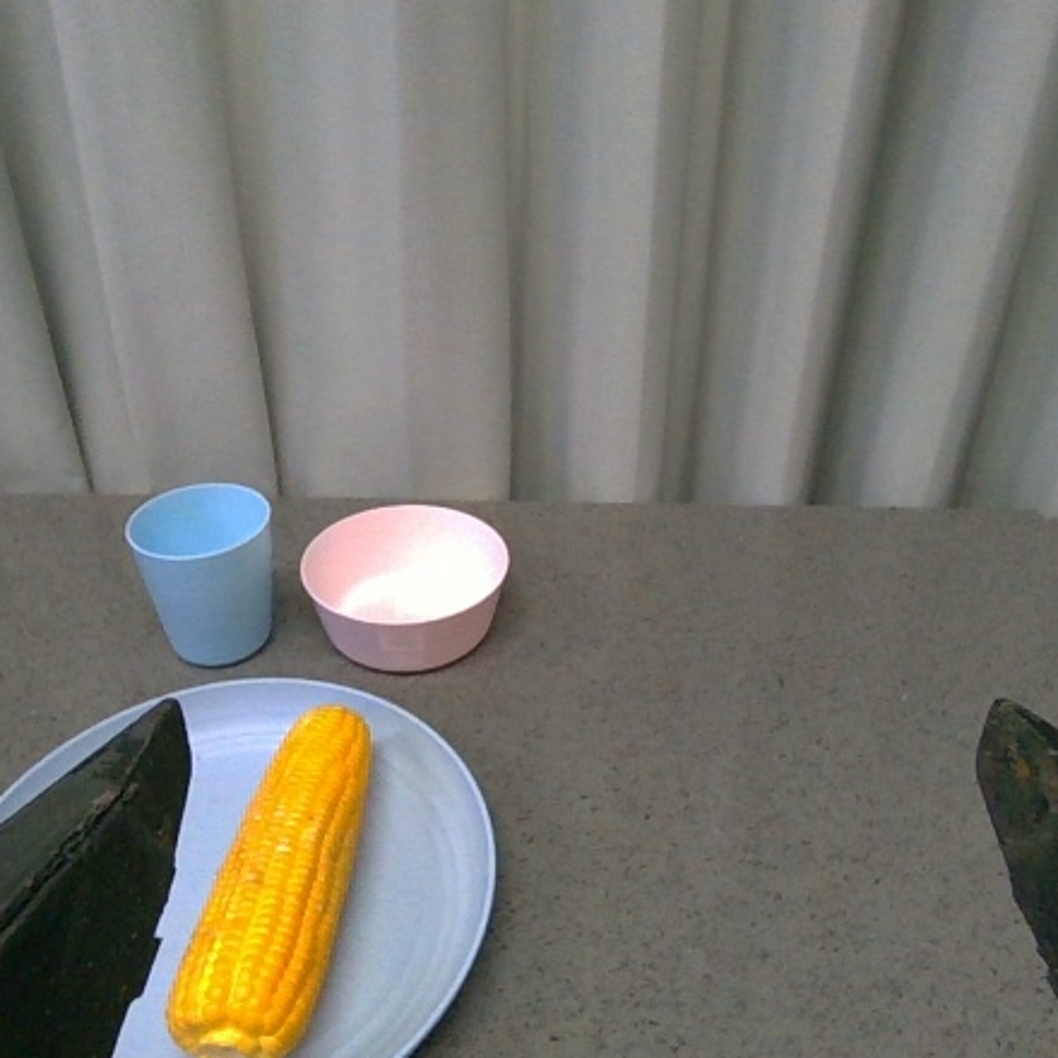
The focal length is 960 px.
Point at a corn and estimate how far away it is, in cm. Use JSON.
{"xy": [258, 953], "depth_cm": 33.2}
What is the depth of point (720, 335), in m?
0.671
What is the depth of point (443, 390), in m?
0.663
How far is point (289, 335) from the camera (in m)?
0.659
